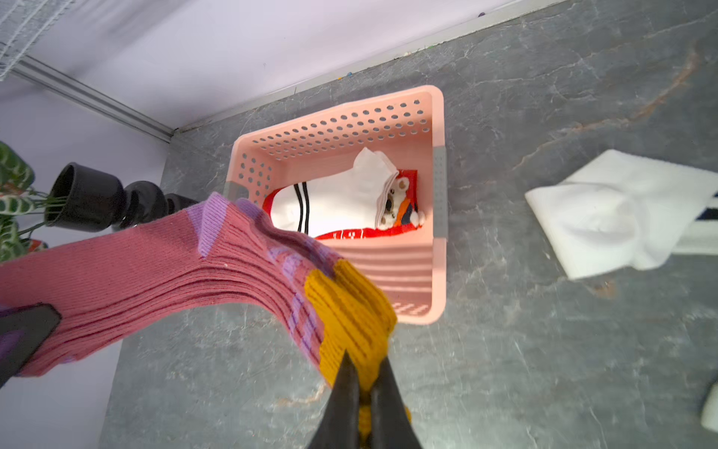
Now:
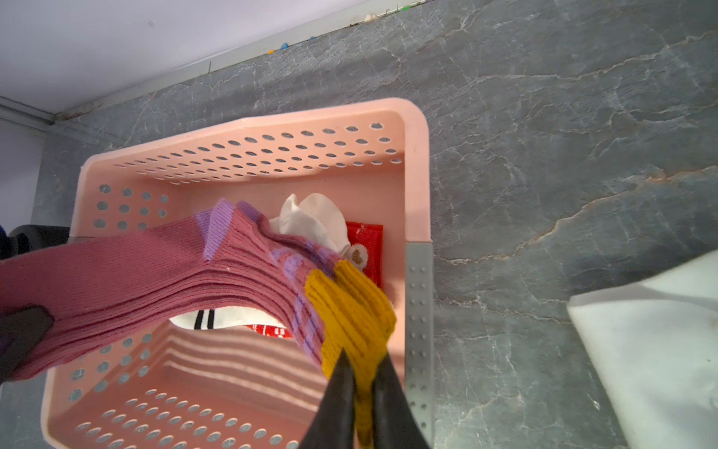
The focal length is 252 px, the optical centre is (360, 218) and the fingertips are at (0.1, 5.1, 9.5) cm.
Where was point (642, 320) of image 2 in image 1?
[563, 193]
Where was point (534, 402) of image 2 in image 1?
[512, 261]
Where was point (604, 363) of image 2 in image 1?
[545, 221]
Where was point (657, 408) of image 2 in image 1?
[571, 234]
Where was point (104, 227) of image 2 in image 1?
[242, 179]
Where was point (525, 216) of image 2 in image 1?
[504, 157]
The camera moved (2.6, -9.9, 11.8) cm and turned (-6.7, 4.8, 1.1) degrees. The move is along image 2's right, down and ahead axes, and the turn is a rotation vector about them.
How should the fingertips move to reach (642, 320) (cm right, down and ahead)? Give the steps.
In image 1: (563, 193)
Lens distortion: small
With the camera's turn undone = (563, 193) rotated by (6.7, -4.8, -1.1) degrees = (533, 162)
Parallax in y = 162 - 320 = -158 px
Pixels from centre = 162 - 218 = -56 px
Depth = (focal length * move down - pixels from centre * move ahead) / parallax = (252 * (-9.9) - (-56) * 11.8) / (-158) = (-2494.8 - (-660.8)) / (-158) = -1834 / (-158) = 11.6 cm
Right of the camera ~ 13.0 cm
Down from the camera ~ 4.4 cm
Offset = (right, down, depth) - fingertips = (13.0, 4.4, 11.6) - (0.1, 5.1, 9.5) = (12.9, -0.7, 2.1) cm
Between the fingers? no
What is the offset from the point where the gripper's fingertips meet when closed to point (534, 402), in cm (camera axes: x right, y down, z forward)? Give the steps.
In image 1: (512, 261)
Lens distortion: small
With the camera's turn undone = (512, 261) rotated by (6.7, -4.8, -1.1) degrees = (483, 227)
Parallax in y = 227 - 402 = -175 px
Pixels from centre = 227 - 218 = 9 px
Depth = (focal length * move down - pixels from centre * move ahead) / parallax = (252 * (-9.9) - 9 * 11.8) / (-175) = (-2494.8 - 106.2) / (-175) = -2601 / (-175) = 14.9 cm
Right of the camera ~ 10.3 cm
Down from the camera ~ 10.2 cm
Offset = (right, down, depth) - fingertips = (10.3, 10.2, 14.9) - (0.1, 5.1, 9.5) = (10.2, 5.1, 5.4) cm
Between the fingers? no
